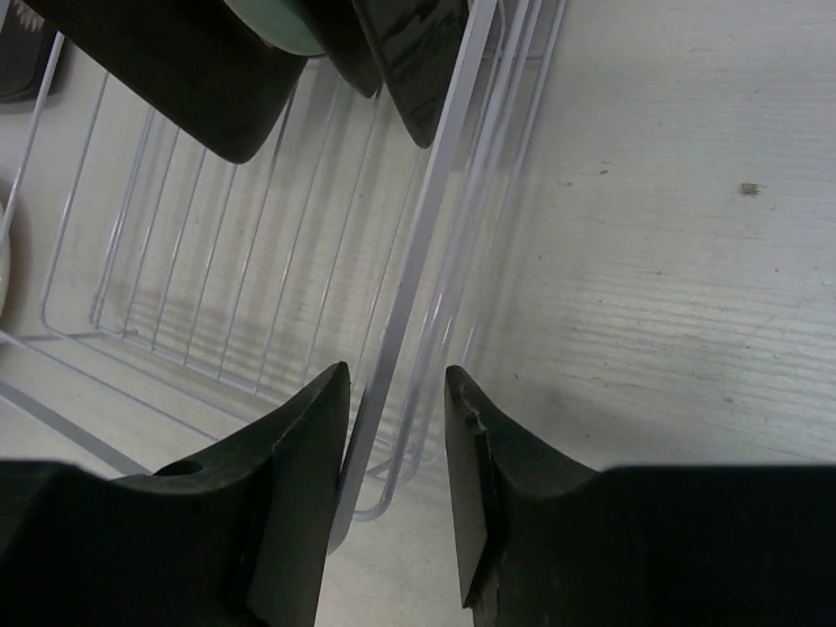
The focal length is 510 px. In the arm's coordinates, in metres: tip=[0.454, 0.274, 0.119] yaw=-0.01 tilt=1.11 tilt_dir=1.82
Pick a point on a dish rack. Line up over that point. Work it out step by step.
Dish rack: at (207, 280)
Where the gripper would land: (396, 378)
Offset right in the image ~ -0.195 m
Offset up in the image ~ 0.070 m
Image right, in the arm's axes = (cos(yaw), sin(yaw)) = (cos(-0.01), sin(-0.01)) = (1.000, -0.010)
Image up, in the arm's axes = (-sin(yaw), cos(yaw)) = (0.010, 1.000)
Move = offset right * image right + offset up * image up = -0.195 * (1.000, -0.010) + 0.070 * (0.010, 1.000) = (-0.194, 0.072) m
Goal = tip + move = (0.454, 0.274) + (-0.194, 0.072) = (0.260, 0.346) m
Length of the move = sqrt((-0.194)**2 + 0.072**2) = 0.207 m
Lined up to begin with (within 0.02 m)? 0.207 >= 0.02, so no
